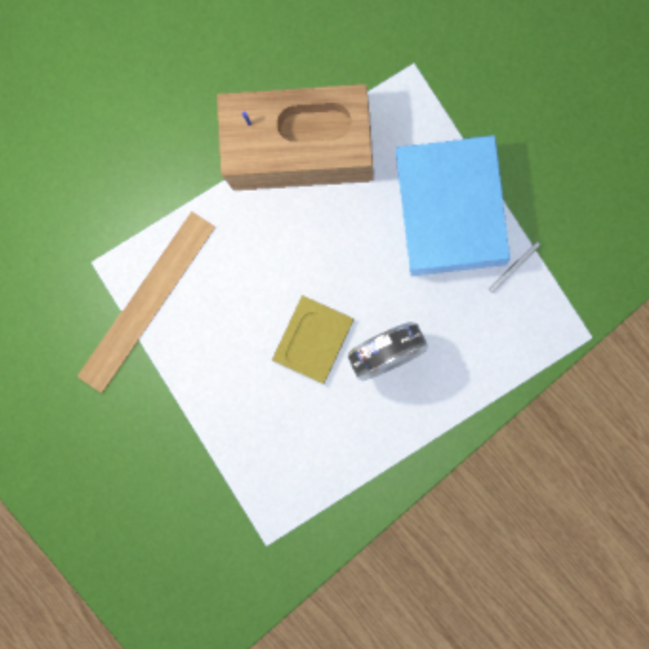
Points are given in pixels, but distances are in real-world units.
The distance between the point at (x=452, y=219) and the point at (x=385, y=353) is 171 mm.
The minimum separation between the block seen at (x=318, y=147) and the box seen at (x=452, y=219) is 26 mm.
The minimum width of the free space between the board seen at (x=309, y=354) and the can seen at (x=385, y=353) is 21 mm.
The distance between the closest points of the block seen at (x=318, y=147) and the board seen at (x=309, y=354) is 125 mm.
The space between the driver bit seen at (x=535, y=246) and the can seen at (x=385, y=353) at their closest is 97 mm.
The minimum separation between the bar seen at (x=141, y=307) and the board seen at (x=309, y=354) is 126 mm.
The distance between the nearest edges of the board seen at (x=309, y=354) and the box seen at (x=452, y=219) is 79 mm.
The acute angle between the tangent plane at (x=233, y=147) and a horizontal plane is 0 degrees.
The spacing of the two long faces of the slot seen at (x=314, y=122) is 41 mm.
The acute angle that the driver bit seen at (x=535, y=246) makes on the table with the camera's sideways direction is 44 degrees.
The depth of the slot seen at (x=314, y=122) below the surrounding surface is 29 mm.
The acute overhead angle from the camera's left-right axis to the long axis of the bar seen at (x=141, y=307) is 56 degrees.
